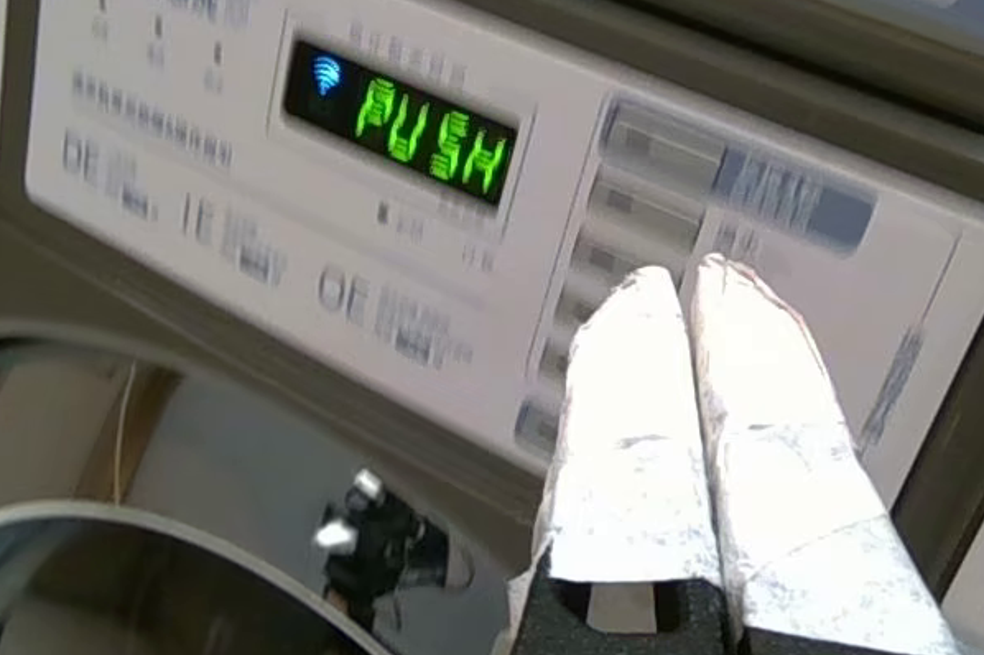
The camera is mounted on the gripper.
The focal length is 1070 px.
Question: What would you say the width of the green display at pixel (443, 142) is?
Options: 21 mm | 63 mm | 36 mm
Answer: 21 mm

